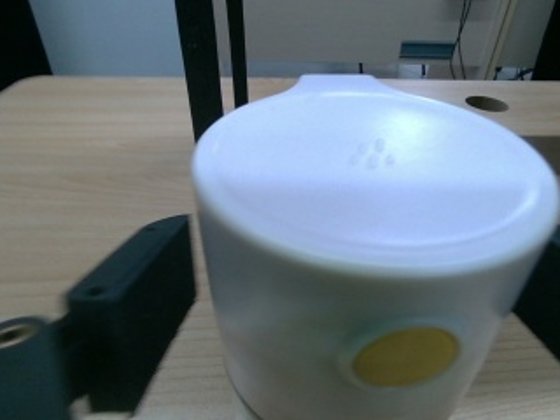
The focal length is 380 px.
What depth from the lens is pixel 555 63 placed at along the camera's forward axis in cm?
123.5

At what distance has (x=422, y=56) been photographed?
4.976 feet

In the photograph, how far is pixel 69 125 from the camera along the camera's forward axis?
0.376 metres

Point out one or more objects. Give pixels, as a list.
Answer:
- yellow round sticker (405, 357)

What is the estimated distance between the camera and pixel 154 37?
145.5cm

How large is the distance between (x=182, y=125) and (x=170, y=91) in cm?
8.9

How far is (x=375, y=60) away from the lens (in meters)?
1.535

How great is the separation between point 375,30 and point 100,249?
150.5cm

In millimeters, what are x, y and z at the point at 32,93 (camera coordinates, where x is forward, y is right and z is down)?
(429, -268, -126)

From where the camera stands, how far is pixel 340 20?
4.750ft

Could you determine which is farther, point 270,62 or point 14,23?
point 270,62

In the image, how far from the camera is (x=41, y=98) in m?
0.419

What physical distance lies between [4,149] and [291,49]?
134.4cm

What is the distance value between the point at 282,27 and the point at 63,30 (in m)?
0.792

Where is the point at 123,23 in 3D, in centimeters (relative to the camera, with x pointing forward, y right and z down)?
(142.0, -56.8, -68.0)

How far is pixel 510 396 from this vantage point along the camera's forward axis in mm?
169
